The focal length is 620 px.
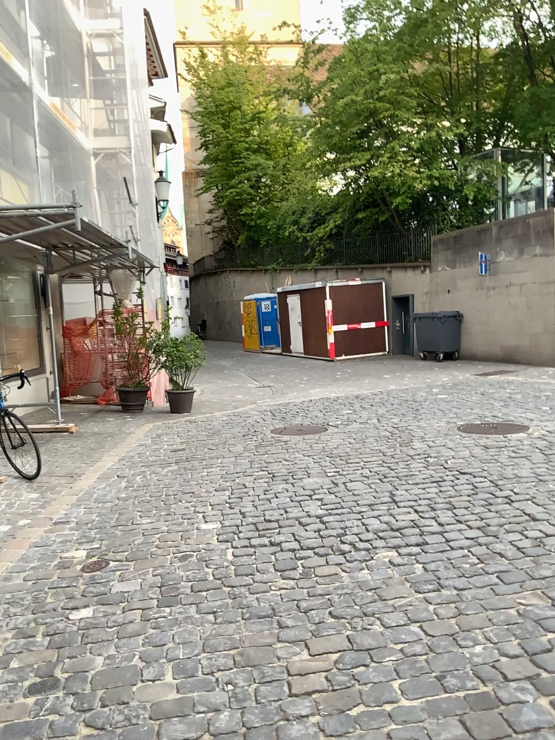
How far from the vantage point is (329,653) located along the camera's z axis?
2631 mm

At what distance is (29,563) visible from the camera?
149 inches

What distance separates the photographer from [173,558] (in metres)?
3.74

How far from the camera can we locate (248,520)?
171 inches

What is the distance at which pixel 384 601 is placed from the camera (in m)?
3.05

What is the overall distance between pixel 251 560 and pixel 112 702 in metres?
1.33

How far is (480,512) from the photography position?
13.8ft

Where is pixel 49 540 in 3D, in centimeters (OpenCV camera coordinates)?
(-154, 116, 414)

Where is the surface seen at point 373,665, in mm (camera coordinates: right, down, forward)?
(386, 1217, 2529)

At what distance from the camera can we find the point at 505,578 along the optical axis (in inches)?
126

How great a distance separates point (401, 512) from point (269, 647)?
1.87 meters

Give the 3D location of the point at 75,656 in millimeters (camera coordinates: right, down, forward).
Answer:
(-904, 1281, 2742)

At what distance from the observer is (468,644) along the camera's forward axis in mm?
2617

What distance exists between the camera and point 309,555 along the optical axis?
12.1ft
